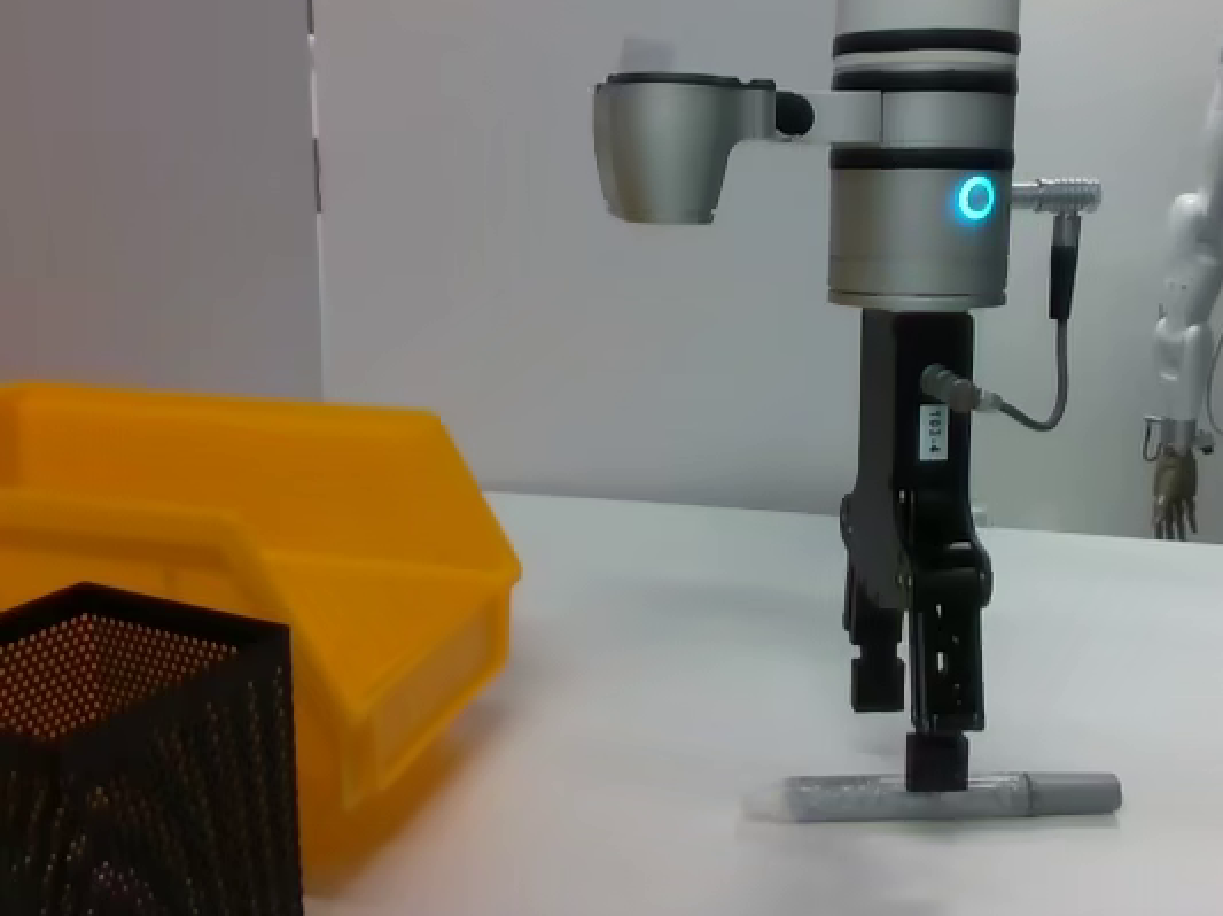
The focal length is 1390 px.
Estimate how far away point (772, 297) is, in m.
0.830
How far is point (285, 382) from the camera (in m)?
0.816
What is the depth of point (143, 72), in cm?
66.0
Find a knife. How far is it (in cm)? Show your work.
Location: (953, 804)
Endpoints: (758, 800), (1120, 794)
Size in the image = √((1120 - 758)² + (800 - 794)²) = 362 px
Real size ≈ 12.5 cm
Distance = focal length × real size / size in the image = 1390 × 12.5 / 362 = 48.0 cm
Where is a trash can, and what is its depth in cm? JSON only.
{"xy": [347, 552], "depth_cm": 54.7}
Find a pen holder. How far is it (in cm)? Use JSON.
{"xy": [138, 758], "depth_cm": 30.5}
